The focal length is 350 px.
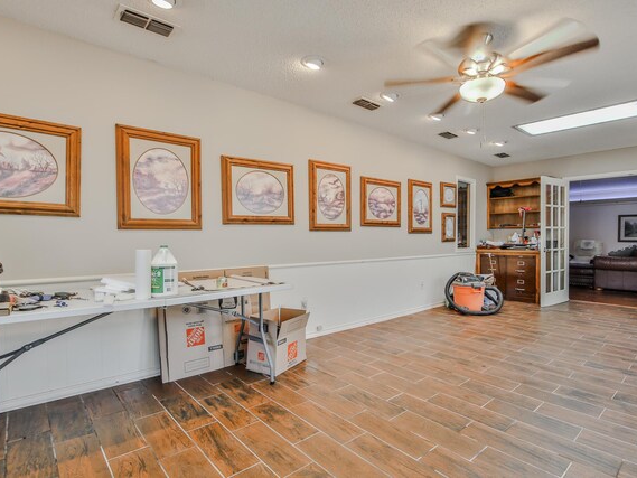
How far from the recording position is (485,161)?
6.67m

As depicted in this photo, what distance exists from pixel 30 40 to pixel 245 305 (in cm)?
255

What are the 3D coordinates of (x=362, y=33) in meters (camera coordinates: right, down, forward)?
(0.31, -1.48, 2.52)

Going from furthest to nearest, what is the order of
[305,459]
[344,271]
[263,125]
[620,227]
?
[620,227] > [344,271] > [263,125] > [305,459]

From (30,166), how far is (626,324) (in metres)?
6.54

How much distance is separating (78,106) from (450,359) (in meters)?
3.73

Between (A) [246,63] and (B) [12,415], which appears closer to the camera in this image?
(B) [12,415]

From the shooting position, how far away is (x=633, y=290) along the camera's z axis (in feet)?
23.2

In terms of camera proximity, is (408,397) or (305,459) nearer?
(305,459)

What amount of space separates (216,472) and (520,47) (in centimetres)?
337

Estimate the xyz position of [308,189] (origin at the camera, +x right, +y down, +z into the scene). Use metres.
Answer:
(-0.11, -0.56, 4.01)

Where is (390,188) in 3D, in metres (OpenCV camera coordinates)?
(1.01, -0.71, 4.94)

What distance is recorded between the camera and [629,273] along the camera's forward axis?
7.02m

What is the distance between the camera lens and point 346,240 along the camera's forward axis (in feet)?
14.5

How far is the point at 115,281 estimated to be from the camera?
2268 millimetres

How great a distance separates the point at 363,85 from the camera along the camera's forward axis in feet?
11.1

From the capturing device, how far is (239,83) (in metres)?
3.38

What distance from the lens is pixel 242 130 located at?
11.5 ft

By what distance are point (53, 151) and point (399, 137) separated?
4056mm

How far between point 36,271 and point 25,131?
0.96m

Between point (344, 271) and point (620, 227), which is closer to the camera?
point (344, 271)

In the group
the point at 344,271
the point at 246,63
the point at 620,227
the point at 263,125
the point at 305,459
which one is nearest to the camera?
the point at 305,459

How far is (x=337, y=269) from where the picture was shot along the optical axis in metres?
4.26
